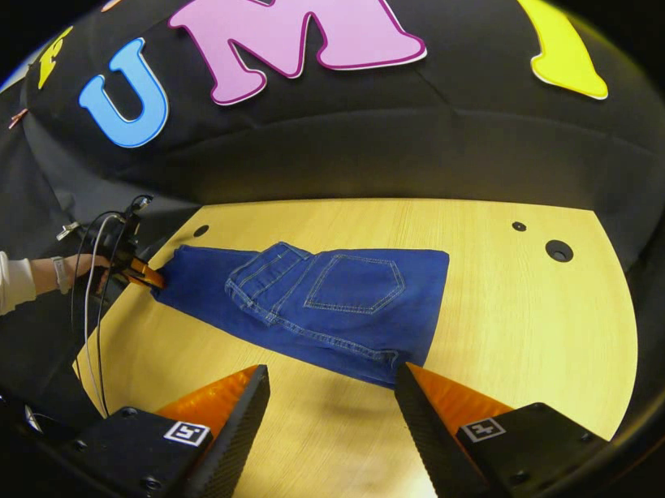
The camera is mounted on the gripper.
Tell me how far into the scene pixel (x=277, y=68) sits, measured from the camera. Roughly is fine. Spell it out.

Three hundred twenty-two millimetres.

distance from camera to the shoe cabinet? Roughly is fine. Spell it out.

Shoe cabinet not visible.

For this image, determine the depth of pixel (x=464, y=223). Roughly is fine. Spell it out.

Four hundred thirty millimetres.

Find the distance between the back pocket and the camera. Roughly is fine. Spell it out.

Three hundred sixty-seven millimetres.

